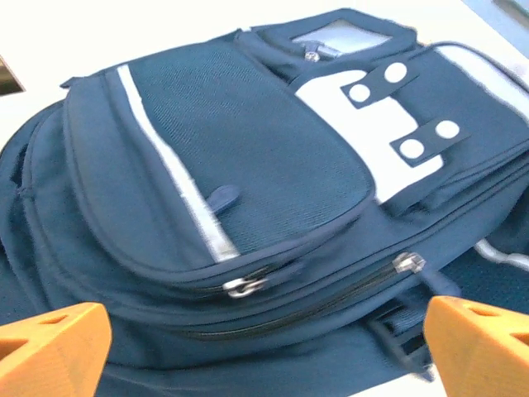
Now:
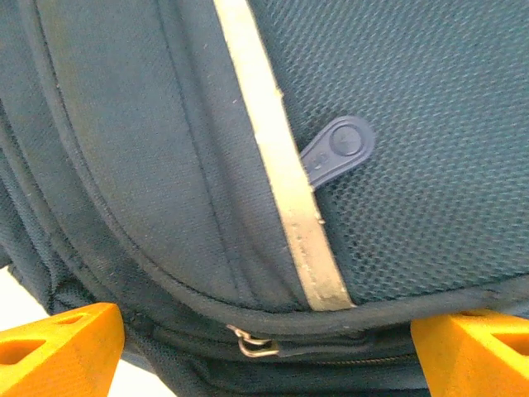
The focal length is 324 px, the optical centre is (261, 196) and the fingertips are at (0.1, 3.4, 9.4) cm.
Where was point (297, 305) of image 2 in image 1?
[211, 262]
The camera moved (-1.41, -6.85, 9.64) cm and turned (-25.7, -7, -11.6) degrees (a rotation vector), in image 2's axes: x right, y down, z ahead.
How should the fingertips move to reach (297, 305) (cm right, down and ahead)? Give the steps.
In image 1: (211, 262)
Lens distortion: small
Corrected for the turn = (211, 262) rotated by (25.7, 7, 11.6) degrees = (254, 107)
Disparity in y = 107 - 305 = -198 px
Pixels from centre = 107 - 196 = -89 px
Depth = (focal length · move down - pixels from centre · move ahead) / disparity = (324 · (-6.85) - (-89) · 9.64) / (-198) = (-2219.4 - (-857.96)) / (-198) = -1361.44 / (-198) = 6.9 cm
Right of the camera = (x - centre x) · depth / focal length = (297 - 261) · 6.9 / 324 = 0.8 cm
Down from the camera = (y - centre y) · depth / focal length = (305 - 196) · 6.9 / 324 = 2.3 cm
Offset = (right, down, depth) - fingertips = (0.8, 2.3, 6.9) - (0.1, 3.4, 9.4) = (0.7, -1.1, -2.5) cm
Between the fingers? no
